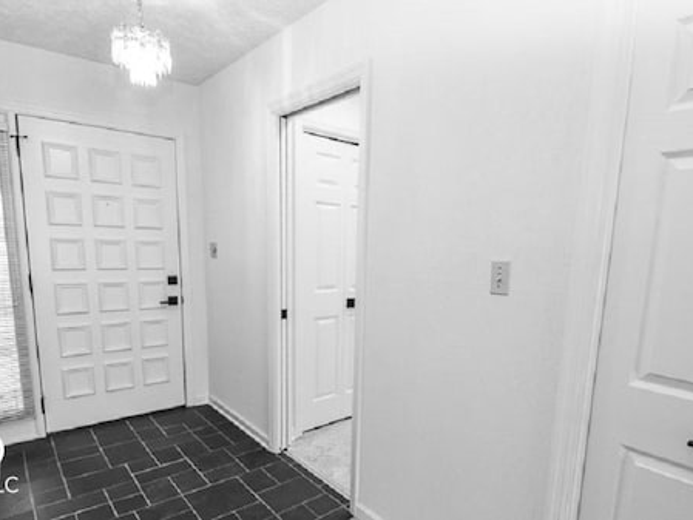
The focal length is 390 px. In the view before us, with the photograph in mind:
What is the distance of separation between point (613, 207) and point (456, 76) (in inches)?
28.2

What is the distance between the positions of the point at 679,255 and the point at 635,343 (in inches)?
10.5

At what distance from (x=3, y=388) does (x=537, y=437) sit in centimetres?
316

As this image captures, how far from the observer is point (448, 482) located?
1.52 meters

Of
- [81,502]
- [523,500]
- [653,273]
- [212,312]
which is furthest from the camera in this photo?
[212,312]

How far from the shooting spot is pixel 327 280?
2705 mm

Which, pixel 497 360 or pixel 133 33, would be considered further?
pixel 133 33

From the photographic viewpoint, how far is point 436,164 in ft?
4.87

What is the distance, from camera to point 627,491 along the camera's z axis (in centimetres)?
108

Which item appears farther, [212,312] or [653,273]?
[212,312]

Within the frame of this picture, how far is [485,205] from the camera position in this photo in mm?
1339

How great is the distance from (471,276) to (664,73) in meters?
0.79

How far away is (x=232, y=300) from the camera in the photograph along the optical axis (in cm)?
291

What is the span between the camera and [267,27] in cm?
220

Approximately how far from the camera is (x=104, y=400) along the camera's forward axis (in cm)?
294

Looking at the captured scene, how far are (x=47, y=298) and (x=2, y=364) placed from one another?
47 centimetres

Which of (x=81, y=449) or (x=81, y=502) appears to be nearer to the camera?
(x=81, y=502)

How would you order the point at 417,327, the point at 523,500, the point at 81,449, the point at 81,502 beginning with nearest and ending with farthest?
the point at 523,500, the point at 417,327, the point at 81,502, the point at 81,449

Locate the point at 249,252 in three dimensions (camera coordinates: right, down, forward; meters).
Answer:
(-0.65, -0.05, 2.68)

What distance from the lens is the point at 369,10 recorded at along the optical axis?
1689 millimetres

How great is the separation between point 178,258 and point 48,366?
1.09 meters

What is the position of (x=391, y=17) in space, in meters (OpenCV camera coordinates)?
(0.19, -1.00, 1.60)

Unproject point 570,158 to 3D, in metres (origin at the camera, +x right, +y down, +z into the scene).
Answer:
(0.67, -0.31, 1.13)
